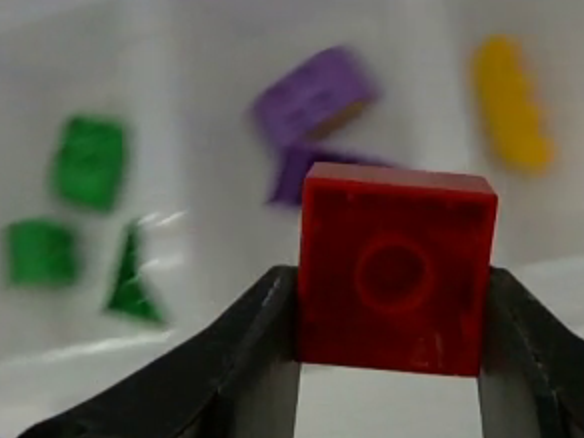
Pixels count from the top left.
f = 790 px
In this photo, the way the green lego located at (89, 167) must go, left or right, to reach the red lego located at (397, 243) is right.
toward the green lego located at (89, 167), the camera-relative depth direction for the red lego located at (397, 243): farther
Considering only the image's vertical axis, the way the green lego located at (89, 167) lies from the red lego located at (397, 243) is up.
